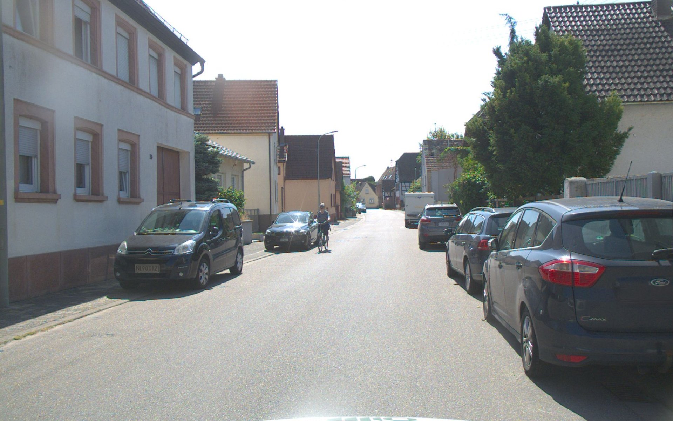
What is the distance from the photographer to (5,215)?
934cm

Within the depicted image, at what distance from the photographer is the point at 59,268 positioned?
11298mm

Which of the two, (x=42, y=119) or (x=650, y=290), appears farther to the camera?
(x=42, y=119)

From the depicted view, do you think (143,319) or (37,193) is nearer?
(143,319)

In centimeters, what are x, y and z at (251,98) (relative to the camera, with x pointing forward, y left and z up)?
(4154, 661, 762)

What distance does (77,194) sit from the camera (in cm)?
1222

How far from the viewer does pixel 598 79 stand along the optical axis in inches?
750

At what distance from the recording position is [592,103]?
17.1m

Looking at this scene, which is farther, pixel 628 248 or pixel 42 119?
pixel 42 119

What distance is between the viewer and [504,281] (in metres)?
6.67

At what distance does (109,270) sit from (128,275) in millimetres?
2512

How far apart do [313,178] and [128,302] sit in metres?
48.3

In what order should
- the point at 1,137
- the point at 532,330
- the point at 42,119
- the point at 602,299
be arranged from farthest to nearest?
1. the point at 42,119
2. the point at 1,137
3. the point at 532,330
4. the point at 602,299

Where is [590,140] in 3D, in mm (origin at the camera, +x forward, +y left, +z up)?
(16532, -7260, 1846)

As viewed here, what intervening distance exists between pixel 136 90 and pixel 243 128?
24495mm

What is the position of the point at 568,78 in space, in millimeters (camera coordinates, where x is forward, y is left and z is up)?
(17211, -6885, 3730)

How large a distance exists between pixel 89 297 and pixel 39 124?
3.41 m

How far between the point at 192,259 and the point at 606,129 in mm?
12818

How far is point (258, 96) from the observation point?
137 feet

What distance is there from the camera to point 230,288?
11.7m

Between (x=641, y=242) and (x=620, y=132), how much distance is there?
14.0 meters

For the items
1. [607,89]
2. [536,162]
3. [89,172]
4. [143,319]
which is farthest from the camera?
[607,89]

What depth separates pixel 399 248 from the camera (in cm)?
2192
